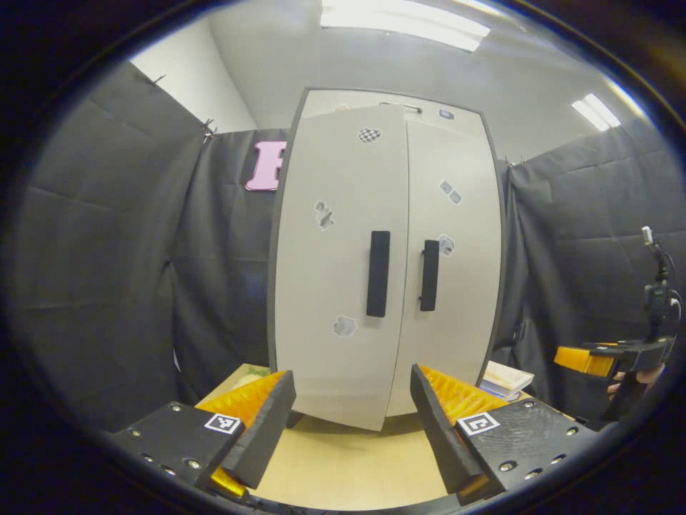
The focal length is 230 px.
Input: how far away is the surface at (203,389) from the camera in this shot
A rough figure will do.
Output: 83 centimeters.
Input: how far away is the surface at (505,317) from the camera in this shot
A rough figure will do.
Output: 101 centimeters.
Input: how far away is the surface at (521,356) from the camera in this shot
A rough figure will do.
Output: 93 centimeters.
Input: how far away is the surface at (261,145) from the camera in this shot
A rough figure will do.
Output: 105 centimeters.
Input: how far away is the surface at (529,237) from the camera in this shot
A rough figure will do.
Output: 98 centimeters.
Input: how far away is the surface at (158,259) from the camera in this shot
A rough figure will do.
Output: 77 centimeters.
